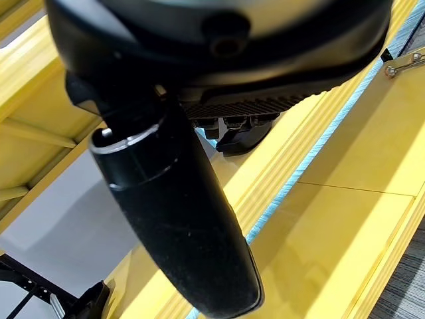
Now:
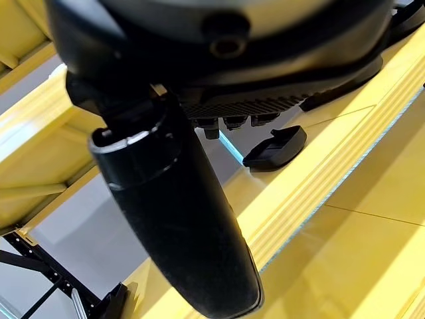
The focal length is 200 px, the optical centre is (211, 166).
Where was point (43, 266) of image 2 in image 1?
[14, 276]
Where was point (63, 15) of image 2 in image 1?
on the gripper
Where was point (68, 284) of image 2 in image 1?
[44, 290]
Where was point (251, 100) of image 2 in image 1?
on the gripper
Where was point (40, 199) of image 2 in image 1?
[0, 205]
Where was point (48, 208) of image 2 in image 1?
[10, 214]
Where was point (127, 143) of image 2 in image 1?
on the gripper
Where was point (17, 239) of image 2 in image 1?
out of view
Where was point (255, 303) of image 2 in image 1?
on the gripper
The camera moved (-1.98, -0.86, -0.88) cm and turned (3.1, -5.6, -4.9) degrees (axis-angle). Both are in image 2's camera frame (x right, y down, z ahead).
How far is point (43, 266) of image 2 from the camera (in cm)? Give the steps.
In image 1: (14, 276)
Lens distortion: small
Without the rotation = (14, 276) rotated by (-3.1, 5.6, 4.9) degrees = (36, 264)
Parallax in x = 36 - 43 = -7 px, too small to triangulate
Depth by eye: about 65.2 cm
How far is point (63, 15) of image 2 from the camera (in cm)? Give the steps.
In image 1: it moves with the camera, so can't triangulate
Depth by eye: about 4.1 cm
